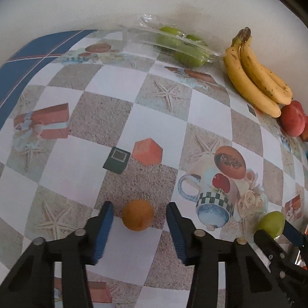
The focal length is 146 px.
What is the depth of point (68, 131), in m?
0.145
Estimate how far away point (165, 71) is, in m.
0.186
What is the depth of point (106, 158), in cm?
14.1
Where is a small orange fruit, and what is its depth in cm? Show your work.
Position in the image: (138, 214)
Opposite edges: (121, 215), (154, 215)
Apparent size = 154 - 121 = 33 px
Actual size ~ 2.6 cm
Depth = focal length * actual size / apparent size = 146 * 2.6 / 33 = 11.5 cm
